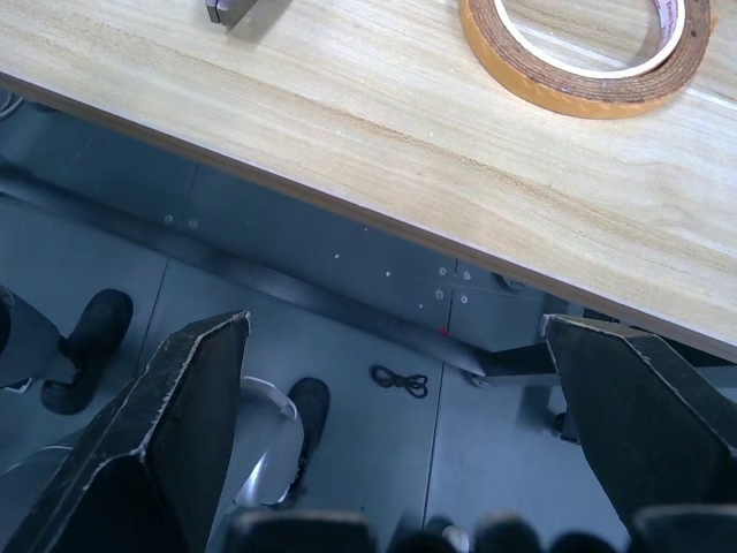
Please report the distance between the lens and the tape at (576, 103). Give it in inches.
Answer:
7.2
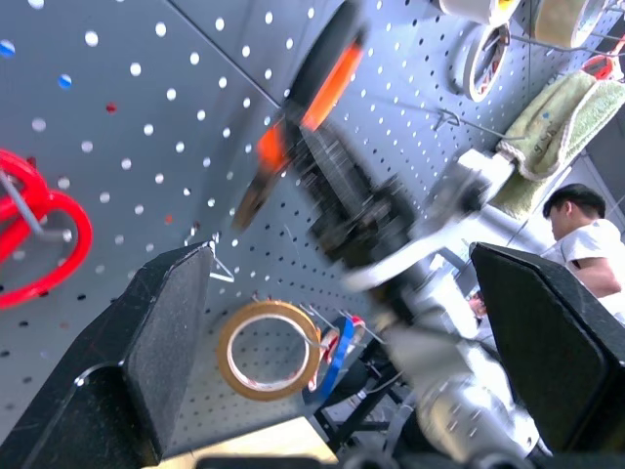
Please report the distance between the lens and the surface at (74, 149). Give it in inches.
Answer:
8.3
